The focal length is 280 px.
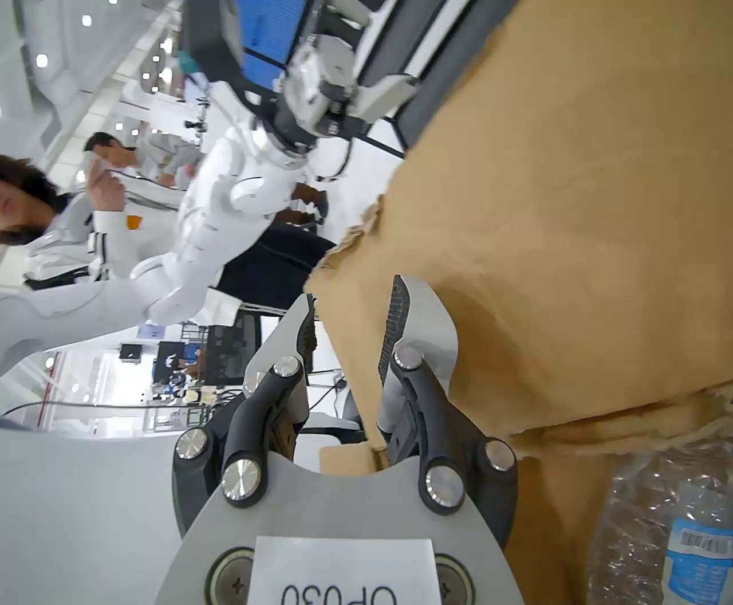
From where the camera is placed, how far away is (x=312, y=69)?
21.5 cm

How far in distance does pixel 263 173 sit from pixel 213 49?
0.436 feet

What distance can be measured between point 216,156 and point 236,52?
15.6 cm

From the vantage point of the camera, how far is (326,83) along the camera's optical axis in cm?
21.2

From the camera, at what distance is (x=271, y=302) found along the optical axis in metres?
0.886

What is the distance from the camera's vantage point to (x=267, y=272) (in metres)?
0.884

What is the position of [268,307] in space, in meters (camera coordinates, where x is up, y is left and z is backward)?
(-0.044, 0.273, -0.884)

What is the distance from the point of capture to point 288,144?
27.7 centimetres

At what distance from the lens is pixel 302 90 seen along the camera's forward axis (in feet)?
0.744

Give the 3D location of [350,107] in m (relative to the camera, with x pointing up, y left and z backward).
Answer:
(0.163, 0.002, -0.234)

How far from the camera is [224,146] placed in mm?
320

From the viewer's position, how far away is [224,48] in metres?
0.186

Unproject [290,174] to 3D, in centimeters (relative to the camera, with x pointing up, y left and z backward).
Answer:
(14.0, 7.4, -32.1)

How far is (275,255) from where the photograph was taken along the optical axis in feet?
2.948
